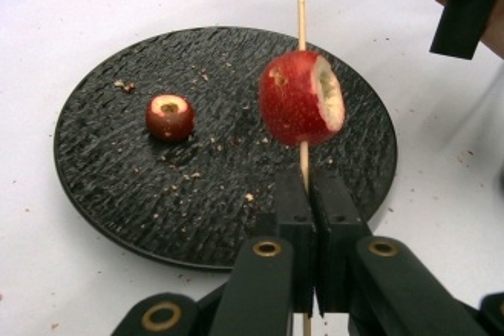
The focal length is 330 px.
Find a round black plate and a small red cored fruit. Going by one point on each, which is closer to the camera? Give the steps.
Round black plate: pixel (161, 195), depth ≈ 18.1 cm
Small red cored fruit: pixel (301, 98), depth ≈ 8.3 cm
Comparison: 8.3 < 18.1
Closer: small red cored fruit
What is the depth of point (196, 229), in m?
0.169
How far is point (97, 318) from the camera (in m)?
0.154
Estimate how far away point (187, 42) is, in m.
0.262
